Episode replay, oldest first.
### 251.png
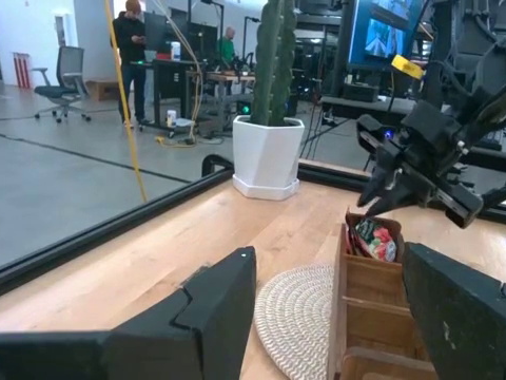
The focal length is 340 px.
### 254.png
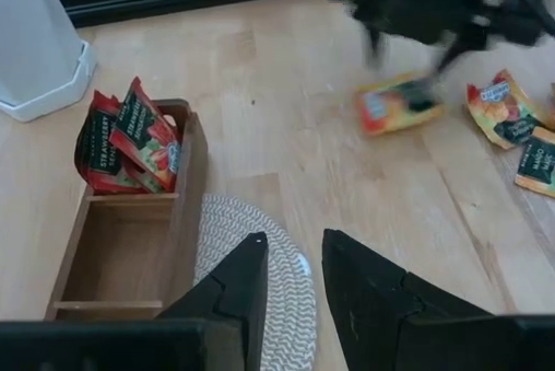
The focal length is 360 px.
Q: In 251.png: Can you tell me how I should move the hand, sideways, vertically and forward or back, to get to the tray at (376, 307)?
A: right 0.058 m, down 0.133 m, forward 0.141 m
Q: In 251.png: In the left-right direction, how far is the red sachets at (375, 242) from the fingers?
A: right 0.081 m
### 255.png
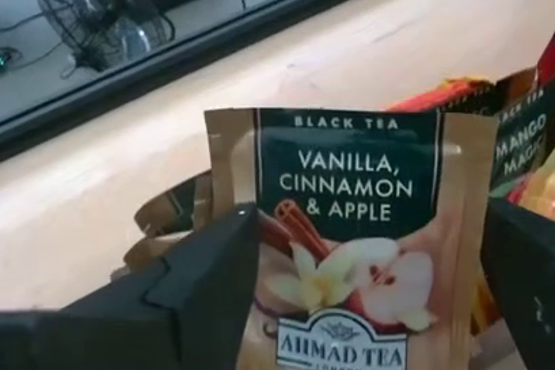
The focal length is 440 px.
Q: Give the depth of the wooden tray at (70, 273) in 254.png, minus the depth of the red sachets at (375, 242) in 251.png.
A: -0.161 m
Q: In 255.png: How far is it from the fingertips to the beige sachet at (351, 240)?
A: 0.014 m
